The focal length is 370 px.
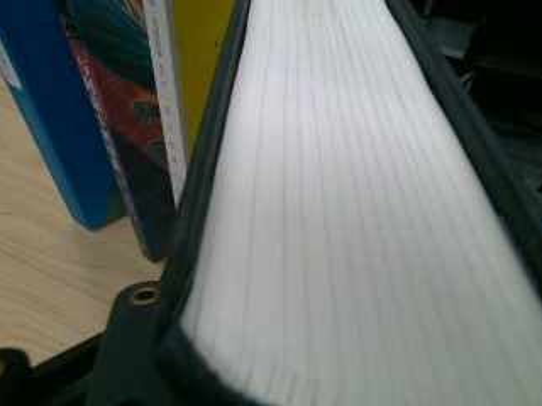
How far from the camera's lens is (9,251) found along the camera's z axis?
0.287 meters

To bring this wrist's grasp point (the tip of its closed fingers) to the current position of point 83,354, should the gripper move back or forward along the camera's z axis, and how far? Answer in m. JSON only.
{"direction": "back", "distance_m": 0.048}

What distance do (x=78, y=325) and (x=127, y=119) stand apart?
0.143 metres

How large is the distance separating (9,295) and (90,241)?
64 mm

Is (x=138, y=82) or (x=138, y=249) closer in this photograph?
(x=138, y=82)

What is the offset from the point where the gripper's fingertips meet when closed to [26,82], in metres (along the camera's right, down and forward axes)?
(-0.151, -0.076, 0.100)

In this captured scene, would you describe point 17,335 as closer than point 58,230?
Yes

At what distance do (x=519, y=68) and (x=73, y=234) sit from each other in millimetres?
1382

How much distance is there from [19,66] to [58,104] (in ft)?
0.092

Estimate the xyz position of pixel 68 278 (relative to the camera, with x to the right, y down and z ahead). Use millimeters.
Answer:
(-149, 55, 271)

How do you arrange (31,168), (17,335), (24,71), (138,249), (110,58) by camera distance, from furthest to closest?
(31,168)
(138,249)
(17,335)
(24,71)
(110,58)

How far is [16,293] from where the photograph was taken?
0.852ft

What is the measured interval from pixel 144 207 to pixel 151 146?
45 mm

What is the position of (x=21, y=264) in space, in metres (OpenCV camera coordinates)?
(-0.188, 0.047, 0.278)

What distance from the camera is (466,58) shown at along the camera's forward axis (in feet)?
4.185

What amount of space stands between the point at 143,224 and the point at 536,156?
5.659 feet

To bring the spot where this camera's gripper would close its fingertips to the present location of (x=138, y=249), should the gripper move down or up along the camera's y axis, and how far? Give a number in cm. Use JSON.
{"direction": "down", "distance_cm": 3.0}

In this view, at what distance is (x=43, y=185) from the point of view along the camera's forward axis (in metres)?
0.341

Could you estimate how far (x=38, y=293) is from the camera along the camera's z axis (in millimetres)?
260

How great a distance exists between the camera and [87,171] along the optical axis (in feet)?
0.868

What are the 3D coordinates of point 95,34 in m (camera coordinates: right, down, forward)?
(-0.082, -0.079, 0.171)

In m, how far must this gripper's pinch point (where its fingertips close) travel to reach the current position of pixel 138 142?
0.140

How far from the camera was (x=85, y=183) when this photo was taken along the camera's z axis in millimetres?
269

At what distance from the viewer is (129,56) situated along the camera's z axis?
0.184 metres

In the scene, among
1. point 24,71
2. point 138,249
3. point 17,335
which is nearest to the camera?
point 24,71

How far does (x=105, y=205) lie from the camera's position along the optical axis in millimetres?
291

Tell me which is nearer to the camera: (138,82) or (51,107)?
(138,82)
